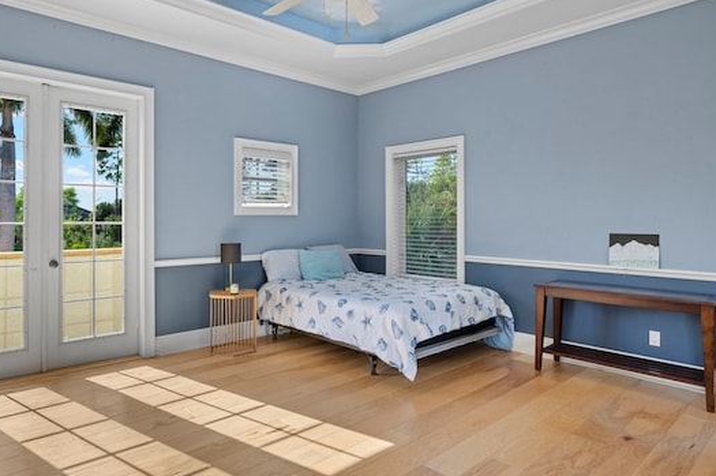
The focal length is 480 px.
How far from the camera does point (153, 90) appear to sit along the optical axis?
4263 mm

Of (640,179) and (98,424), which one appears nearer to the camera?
(98,424)

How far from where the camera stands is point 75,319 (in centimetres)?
396

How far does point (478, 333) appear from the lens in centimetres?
451

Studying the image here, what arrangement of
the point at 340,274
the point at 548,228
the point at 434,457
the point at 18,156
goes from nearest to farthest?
the point at 434,457 → the point at 18,156 → the point at 548,228 → the point at 340,274

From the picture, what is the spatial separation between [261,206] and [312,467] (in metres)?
3.22

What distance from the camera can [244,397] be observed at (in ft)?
11.2

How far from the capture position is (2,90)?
11.5 feet

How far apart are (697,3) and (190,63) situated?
4267mm

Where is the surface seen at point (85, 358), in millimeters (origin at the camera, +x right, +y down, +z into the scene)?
(-2347, 1031, 4013)

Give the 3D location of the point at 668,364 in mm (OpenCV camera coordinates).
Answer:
(2302, 938, 3709)

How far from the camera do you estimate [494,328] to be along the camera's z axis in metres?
4.69

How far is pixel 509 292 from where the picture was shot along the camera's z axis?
478 centimetres

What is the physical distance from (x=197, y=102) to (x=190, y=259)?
61.0 inches

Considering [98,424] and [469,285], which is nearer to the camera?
[98,424]

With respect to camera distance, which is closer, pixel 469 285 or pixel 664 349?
pixel 664 349

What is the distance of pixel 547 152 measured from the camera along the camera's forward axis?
448 cm

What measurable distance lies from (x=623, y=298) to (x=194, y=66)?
425 cm

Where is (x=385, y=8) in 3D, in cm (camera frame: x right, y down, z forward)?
(25, -214, 440)

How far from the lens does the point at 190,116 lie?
4552 millimetres

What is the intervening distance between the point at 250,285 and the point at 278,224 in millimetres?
764

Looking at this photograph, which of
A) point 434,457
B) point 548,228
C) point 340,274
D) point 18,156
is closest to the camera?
point 434,457

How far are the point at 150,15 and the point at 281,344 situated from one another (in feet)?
10.7
